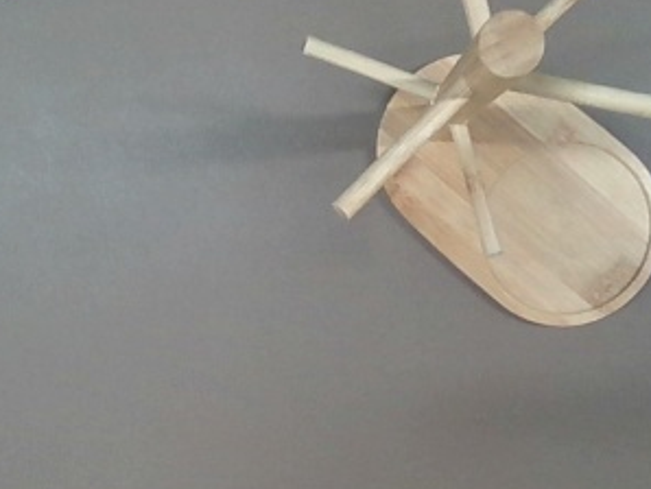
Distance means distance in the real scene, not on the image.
Going straight from point [630, 359] to point [612, 164] covers 14.0 centimetres.
The camera is separated from point [630, 359] by 60.2 centimetres.
The distance between the camera and point [442, 444] comes out to 60.9 centimetres.
The range from the camera to point [160, 263] is 61.1 centimetres.
The camera is separated from point [636, 485] by 60.5 centimetres.
In this image, the depth of point [171, 217] is roughly 61.0 centimetres.
